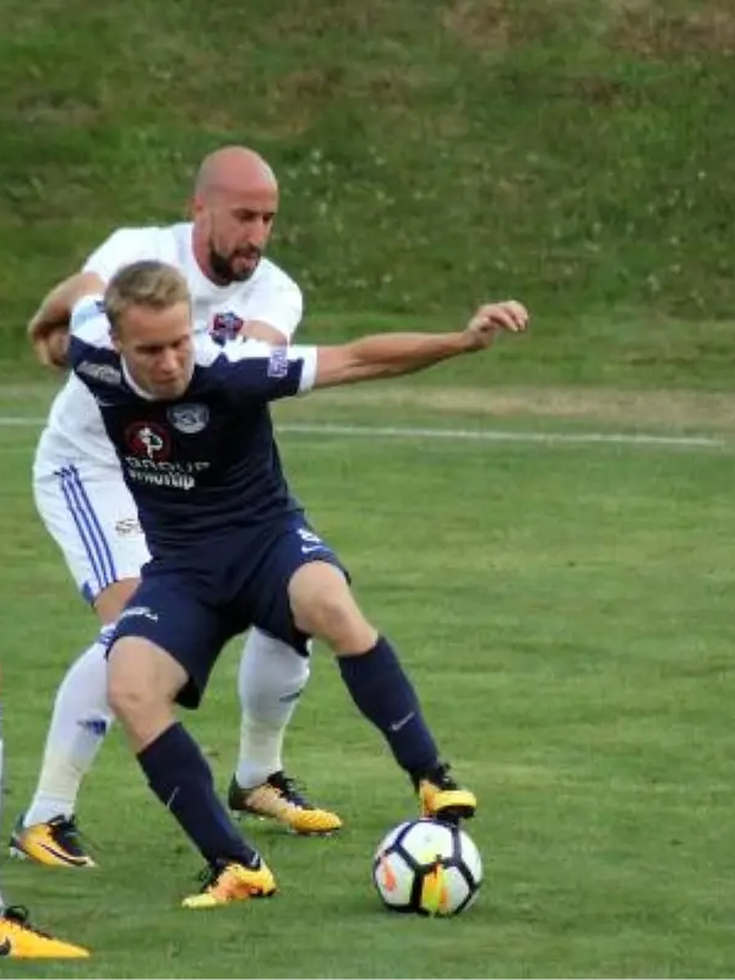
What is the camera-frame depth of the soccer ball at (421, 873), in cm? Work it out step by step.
Opposite edges: (372, 867), (483, 867)
Physical size across the view ≈ 29.1 cm
Size in pixels = 483 - 372 = 111 px
Focal length ≈ 6380 px
Distance from the camera = focal length × physical size / size in pixels = 6380 × 29.1 / 111 = 1672.6 cm
